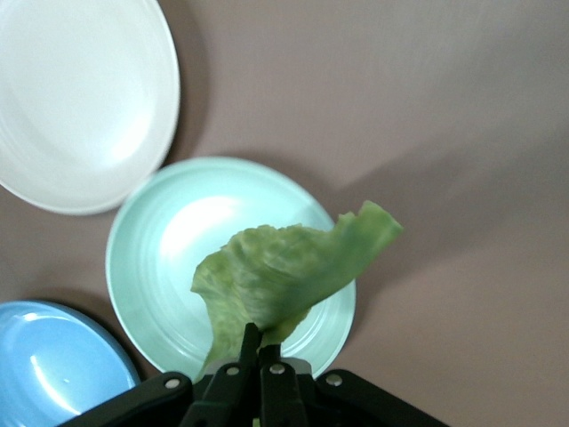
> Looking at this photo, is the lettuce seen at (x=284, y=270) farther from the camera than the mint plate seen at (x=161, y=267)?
no
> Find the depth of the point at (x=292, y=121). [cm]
roughly 25.8 cm
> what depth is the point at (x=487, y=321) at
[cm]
roughly 26.6 cm
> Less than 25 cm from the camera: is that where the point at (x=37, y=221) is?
no
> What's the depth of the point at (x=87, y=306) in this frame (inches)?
roughly 12.8 in
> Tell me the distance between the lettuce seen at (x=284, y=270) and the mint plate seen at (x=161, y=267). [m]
roughly 0.180 m
